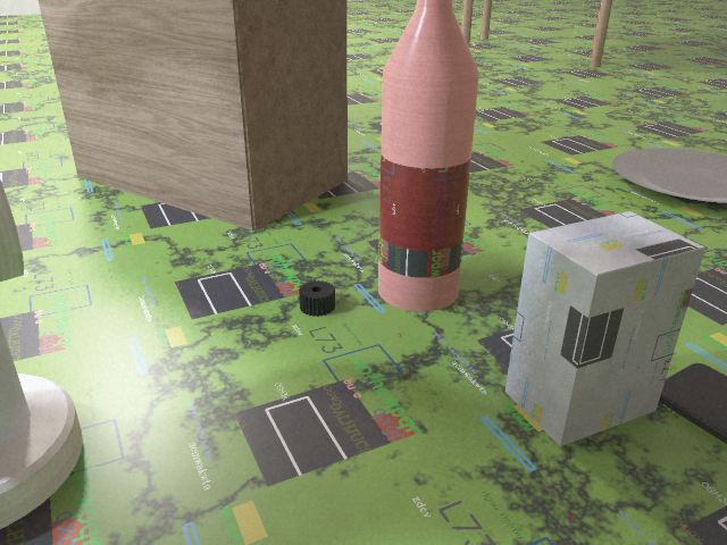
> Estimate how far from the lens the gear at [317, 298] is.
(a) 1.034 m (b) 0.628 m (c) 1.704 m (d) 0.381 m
b
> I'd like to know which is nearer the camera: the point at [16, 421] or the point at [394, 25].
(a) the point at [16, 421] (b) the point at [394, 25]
a
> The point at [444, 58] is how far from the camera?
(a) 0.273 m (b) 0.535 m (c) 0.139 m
b
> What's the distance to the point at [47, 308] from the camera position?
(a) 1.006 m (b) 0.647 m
b
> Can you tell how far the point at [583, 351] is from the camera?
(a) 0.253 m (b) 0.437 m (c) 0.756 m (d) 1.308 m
b
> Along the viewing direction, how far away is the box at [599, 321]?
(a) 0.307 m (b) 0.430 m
b
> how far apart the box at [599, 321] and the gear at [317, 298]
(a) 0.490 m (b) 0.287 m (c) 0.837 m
b
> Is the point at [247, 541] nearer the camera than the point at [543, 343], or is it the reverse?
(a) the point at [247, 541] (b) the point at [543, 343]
a
